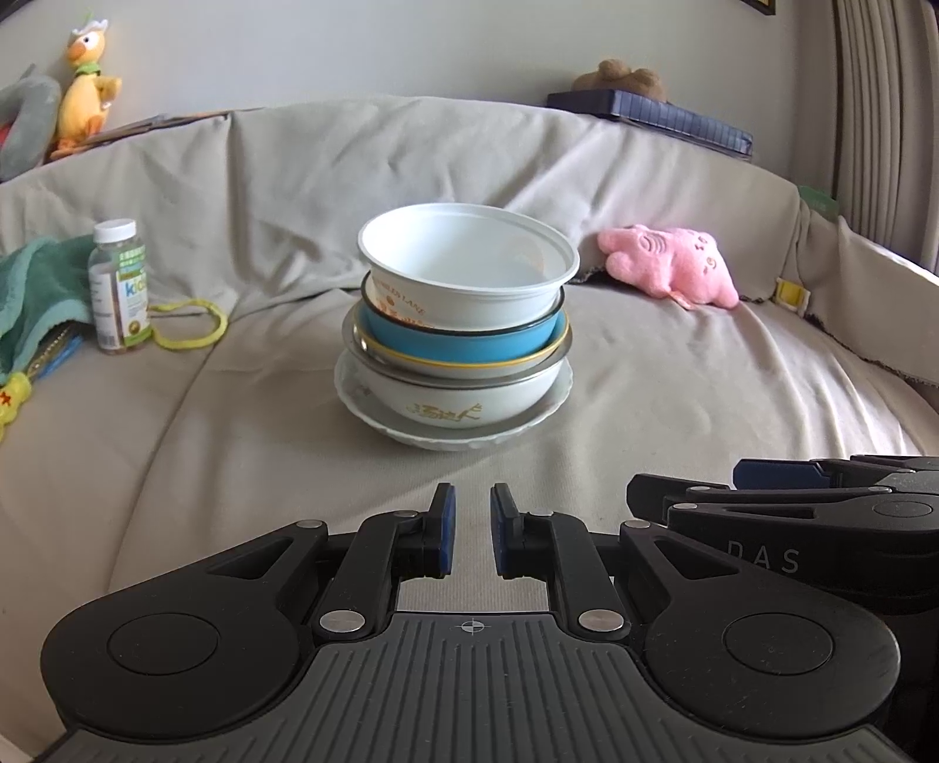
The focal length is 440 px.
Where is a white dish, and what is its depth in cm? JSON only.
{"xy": [451, 266], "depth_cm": 33.3}
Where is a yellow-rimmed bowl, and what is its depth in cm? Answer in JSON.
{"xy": [438, 369], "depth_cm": 26.6}
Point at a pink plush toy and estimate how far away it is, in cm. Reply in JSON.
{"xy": [679, 263], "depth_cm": 61.8}
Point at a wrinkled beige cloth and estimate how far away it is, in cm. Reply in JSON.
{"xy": [145, 462], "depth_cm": 29.8}
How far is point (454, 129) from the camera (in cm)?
55.5
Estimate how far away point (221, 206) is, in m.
0.532
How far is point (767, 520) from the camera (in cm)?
8.9
